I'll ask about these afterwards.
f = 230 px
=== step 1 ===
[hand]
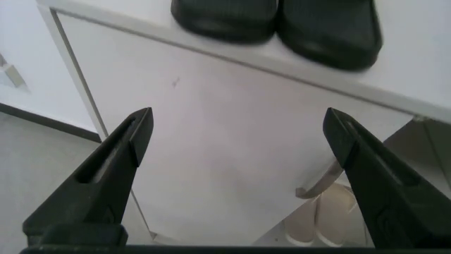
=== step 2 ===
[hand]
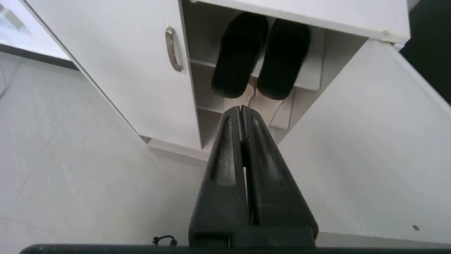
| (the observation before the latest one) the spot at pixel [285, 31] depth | 188mm |
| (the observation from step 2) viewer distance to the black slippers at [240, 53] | 499mm |
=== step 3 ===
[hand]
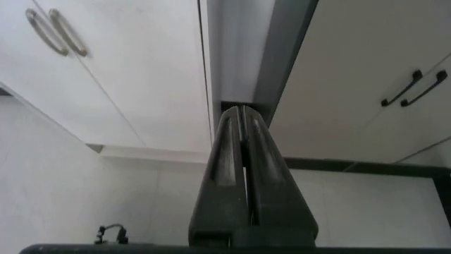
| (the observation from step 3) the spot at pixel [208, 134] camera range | 837mm |
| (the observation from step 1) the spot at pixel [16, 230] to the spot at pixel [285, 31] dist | 933mm |
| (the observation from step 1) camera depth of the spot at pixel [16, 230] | 696mm |
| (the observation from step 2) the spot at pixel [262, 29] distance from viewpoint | 510mm |
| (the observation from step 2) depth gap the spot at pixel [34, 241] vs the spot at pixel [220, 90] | 370mm |
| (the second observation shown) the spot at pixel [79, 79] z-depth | 1101mm |
